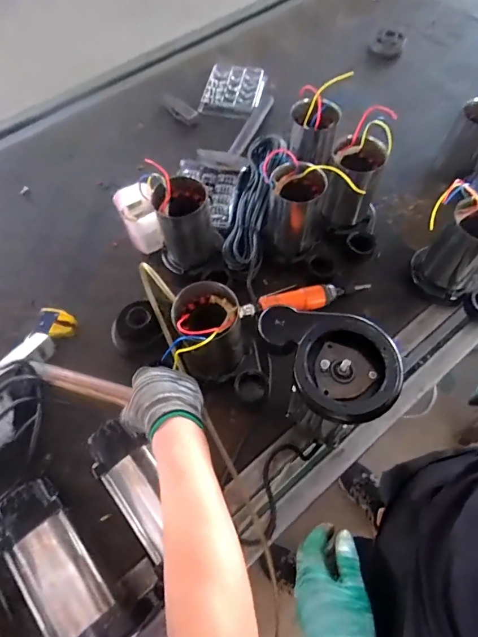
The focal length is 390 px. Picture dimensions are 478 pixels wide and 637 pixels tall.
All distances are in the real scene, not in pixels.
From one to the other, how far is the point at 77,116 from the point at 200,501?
895 millimetres

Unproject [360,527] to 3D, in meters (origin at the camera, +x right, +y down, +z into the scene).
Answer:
(0.399, 0.686, 1.288)

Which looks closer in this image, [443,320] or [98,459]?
[98,459]

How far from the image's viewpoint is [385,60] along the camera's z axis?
3.438ft

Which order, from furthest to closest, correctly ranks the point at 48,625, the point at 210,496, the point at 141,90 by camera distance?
the point at 141,90 > the point at 48,625 > the point at 210,496

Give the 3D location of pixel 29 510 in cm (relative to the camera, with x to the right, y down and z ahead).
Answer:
(-27.2, 24.9, 51.0)

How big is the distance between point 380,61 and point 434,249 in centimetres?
68.4

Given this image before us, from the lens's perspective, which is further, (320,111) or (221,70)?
(221,70)

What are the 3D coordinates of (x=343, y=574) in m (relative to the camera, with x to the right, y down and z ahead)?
(0.116, 0.284, 0.436)

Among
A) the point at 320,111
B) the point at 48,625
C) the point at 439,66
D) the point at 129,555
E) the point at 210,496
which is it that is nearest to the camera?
the point at 210,496

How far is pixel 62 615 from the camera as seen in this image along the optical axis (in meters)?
0.461

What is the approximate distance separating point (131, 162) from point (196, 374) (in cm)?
53.4

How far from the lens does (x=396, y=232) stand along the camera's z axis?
2.576 ft

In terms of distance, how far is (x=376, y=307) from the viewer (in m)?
0.711

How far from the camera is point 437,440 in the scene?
1.232 meters

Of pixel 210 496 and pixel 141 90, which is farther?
pixel 141 90

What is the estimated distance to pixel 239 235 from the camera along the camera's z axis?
29.01 inches

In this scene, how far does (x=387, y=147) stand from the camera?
0.690 m

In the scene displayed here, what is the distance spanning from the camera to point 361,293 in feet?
2.349

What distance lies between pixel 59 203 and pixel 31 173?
0.101 meters

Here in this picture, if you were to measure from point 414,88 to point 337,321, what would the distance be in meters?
0.972

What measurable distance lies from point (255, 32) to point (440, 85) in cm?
53.8

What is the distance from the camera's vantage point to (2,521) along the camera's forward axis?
0.495m
